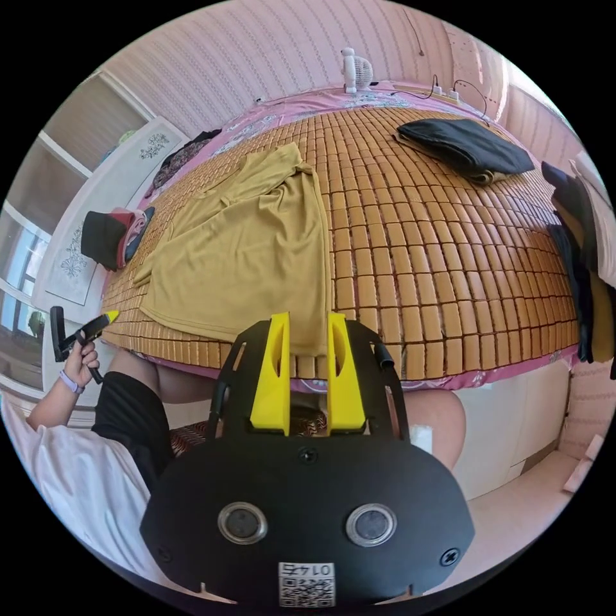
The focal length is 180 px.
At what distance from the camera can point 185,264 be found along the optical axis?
30.7 cm

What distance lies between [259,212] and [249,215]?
0.021 metres

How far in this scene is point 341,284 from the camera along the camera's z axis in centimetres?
20.0

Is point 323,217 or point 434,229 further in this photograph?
point 323,217

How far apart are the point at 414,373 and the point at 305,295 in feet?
0.478

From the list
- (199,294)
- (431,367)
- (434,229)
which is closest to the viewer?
(431,367)

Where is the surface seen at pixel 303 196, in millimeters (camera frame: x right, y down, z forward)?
(-9, -191, 254)

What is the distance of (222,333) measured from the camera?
0.758 feet

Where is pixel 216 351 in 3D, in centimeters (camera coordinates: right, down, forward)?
(-13.0, 5.2, 23.0)

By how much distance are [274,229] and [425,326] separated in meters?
0.241

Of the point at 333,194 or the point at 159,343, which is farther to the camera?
the point at 159,343

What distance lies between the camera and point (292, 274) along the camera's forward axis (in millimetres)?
221

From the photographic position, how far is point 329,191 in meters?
0.245

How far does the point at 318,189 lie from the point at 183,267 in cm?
29.4

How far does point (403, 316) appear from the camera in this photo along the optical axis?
0.172 meters

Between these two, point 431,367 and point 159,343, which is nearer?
point 431,367

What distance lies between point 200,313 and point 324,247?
0.212 metres

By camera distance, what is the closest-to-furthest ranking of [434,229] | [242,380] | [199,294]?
1. [242,380]
2. [434,229]
3. [199,294]

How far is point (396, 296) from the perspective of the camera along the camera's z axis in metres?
0.181

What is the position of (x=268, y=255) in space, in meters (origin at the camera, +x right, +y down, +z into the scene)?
(-0.058, -0.084, 0.242)

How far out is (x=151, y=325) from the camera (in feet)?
0.993

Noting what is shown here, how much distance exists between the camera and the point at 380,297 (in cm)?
18.3

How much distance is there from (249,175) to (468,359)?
53.5cm
